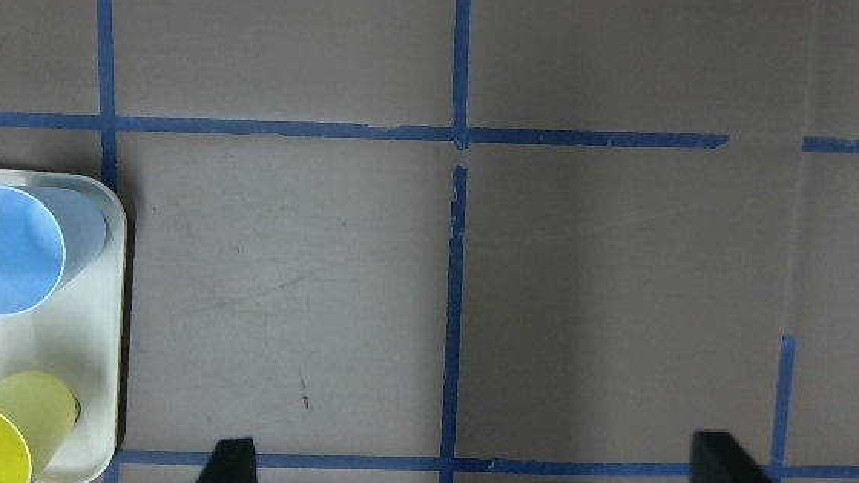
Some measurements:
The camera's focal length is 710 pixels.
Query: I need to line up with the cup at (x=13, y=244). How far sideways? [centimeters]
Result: Left by 27.9 cm
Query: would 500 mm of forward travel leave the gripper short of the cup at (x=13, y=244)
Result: No
